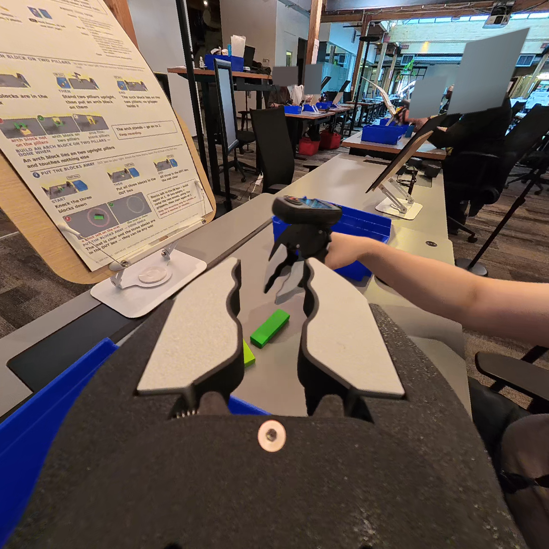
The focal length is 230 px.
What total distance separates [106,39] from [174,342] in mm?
577

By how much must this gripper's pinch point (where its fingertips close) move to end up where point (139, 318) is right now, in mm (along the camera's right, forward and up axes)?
(-274, 326, -97)

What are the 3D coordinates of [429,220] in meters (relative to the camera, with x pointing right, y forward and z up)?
(0.664, 0.986, 0.231)

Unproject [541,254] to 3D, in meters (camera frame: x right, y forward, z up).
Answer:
(2.450, 2.117, 0.188)

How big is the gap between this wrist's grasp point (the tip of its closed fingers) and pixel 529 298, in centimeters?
45.1

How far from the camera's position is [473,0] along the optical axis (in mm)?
3903

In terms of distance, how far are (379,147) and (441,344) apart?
68.08 inches

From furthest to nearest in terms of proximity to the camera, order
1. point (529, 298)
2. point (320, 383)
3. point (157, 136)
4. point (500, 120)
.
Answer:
point (500, 120) → point (157, 136) → point (529, 298) → point (320, 383)

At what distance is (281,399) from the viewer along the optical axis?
0.363m

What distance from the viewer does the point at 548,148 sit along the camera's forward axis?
3.218 meters

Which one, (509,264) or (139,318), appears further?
(509,264)

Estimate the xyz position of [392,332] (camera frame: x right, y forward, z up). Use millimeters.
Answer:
(41, 81, -20)

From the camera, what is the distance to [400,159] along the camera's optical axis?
0.821 metres

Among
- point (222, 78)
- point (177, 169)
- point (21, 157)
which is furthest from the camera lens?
point (222, 78)

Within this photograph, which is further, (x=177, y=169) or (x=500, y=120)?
(x=500, y=120)

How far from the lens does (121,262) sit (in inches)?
14.84

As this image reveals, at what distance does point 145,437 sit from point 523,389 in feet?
2.543

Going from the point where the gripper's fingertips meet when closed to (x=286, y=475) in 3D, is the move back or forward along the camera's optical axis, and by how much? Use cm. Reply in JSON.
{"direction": "back", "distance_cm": 10.1}

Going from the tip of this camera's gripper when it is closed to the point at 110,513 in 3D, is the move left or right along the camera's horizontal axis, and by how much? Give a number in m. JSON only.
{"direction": "left", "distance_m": 0.027}

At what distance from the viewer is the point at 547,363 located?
127.1 centimetres

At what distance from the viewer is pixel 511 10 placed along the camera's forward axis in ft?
14.230

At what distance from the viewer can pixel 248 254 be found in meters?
0.668

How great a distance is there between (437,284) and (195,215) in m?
0.493

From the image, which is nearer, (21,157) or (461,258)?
(21,157)

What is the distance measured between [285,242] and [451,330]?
1.340 feet

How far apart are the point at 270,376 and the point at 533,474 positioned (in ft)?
1.376

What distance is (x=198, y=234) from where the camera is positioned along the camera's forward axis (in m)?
0.738
